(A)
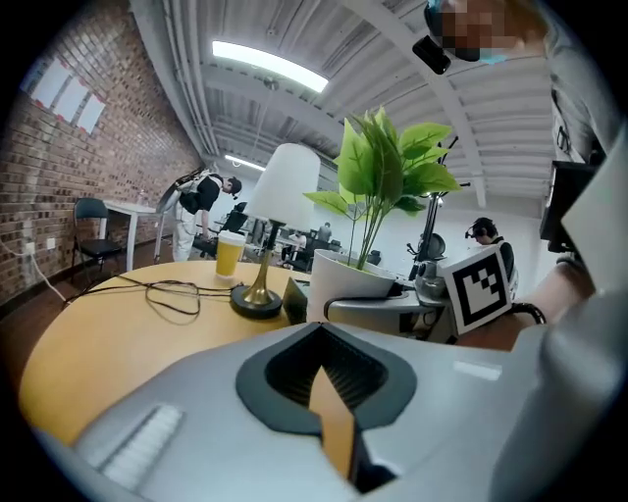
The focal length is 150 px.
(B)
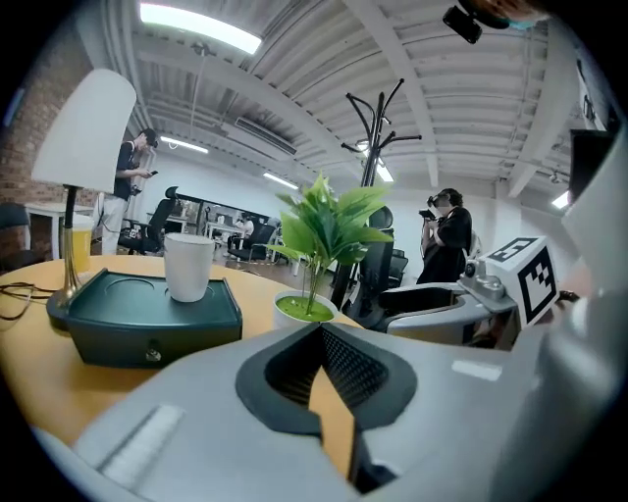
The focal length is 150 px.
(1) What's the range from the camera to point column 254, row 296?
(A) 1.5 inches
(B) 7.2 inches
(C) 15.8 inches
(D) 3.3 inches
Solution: C
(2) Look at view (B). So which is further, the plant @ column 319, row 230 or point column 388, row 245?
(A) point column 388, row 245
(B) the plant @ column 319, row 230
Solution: A
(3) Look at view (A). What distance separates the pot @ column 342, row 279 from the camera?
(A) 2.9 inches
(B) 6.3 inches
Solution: B
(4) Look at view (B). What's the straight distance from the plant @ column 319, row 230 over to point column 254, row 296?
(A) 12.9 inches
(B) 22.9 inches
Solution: A
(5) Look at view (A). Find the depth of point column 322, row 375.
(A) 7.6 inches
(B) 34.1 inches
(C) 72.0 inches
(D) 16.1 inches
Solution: A
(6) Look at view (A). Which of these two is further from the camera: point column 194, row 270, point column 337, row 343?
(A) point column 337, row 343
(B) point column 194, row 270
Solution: B
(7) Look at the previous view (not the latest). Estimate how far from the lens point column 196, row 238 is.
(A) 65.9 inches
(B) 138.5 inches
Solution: A
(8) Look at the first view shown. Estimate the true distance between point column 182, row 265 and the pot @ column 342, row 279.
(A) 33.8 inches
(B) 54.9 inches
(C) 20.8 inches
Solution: C
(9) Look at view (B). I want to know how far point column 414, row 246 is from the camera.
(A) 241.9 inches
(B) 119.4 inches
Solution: B
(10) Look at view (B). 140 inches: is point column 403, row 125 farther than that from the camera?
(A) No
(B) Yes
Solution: A
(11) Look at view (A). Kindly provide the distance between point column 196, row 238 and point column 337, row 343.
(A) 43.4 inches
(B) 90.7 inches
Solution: B
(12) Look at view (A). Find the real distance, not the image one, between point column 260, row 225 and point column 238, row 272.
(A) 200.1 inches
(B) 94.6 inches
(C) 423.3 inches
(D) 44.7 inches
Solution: A
